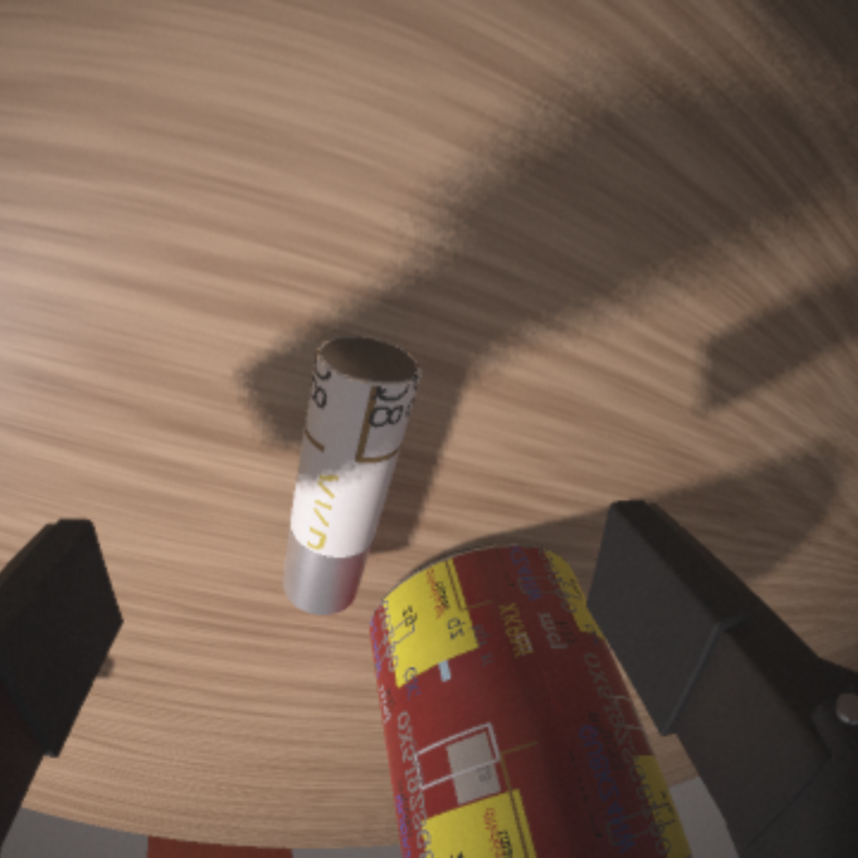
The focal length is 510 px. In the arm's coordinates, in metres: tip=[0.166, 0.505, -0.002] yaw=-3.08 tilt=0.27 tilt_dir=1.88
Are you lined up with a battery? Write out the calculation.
Battery: at (346, 468)
Going straight down, the gripper lands at: (343, 496)
Error right in the picture ~ 0.000 m
Error up in the picture ~ 0.008 m
Picture right, in the arm's axes = (cos(yaw), sin(yaw)) = (cos(-3.08), sin(-3.08)) = (-0.998, -0.062)
Picture up, in the arm's axes = (-sin(yaw), cos(yaw)) = (0.062, -0.998)
Move = error right * picture right + error up * picture up = 0.000 * (-0.998, -0.062) + 0.008 * (0.062, -0.998) = (0.000, -0.008) m
New position = tip + move = (0.166, 0.505) + (0.000, -0.008) = (0.166, 0.497) m
Distance to move = sqrt(0.000**2 + (-0.008)**2) = 0.008 m
Lined up (within 0.02 m)? 0.008 < 0.02, so yes
